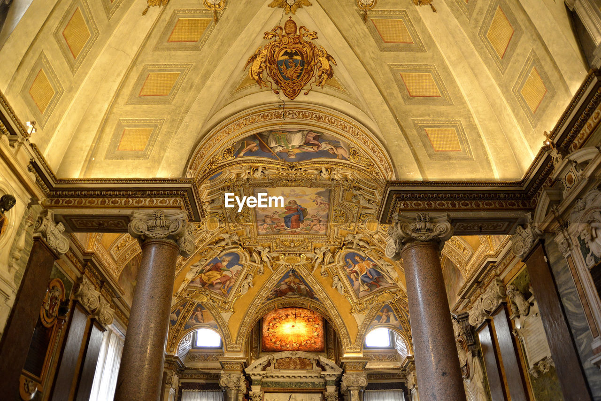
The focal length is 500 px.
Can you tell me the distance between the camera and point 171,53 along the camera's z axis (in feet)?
33.4

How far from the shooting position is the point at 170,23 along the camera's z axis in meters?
9.98

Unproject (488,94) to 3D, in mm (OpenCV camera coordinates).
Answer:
(3781, -2144, 10102)

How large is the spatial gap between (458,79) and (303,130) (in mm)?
3893

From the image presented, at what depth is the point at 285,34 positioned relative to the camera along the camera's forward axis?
10438 mm

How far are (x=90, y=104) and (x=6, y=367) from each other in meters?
5.00

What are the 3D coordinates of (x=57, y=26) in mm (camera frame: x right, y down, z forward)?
(-4113, -2943, 8500)

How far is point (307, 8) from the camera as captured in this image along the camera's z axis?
10062 millimetres

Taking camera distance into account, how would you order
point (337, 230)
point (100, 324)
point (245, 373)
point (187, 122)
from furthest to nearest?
point (245, 373)
point (337, 230)
point (100, 324)
point (187, 122)

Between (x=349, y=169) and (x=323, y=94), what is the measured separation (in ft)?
10.1

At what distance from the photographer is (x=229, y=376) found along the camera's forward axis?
19.8m

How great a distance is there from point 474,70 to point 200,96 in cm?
556

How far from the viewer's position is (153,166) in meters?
9.71

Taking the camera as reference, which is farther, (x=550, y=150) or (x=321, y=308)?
(x=321, y=308)

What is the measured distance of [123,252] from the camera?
45.0 feet

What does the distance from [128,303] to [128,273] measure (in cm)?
86

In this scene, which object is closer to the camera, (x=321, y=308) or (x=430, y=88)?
(x=430, y=88)

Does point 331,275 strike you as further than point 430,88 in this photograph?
Yes

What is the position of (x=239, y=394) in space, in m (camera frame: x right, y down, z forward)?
(-2.41, 7.66, 19.83)

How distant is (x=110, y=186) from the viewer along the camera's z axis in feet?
30.0

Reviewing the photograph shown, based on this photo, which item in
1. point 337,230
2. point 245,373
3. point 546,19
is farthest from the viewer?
point 245,373

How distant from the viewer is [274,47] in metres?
10.6

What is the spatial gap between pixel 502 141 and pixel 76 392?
10.7 metres
